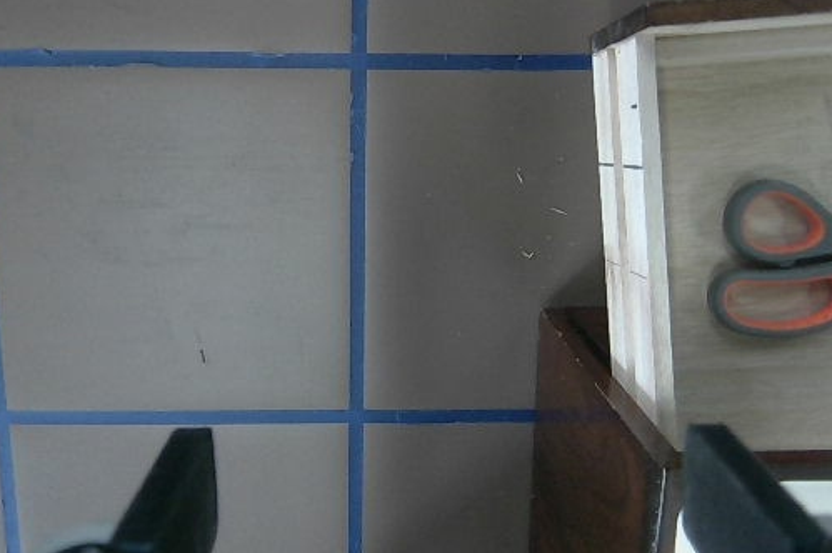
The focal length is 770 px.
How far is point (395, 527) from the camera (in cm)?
53.2
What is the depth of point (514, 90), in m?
0.486
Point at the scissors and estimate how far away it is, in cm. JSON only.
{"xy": [822, 260], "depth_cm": 38.3}
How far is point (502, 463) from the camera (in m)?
0.526
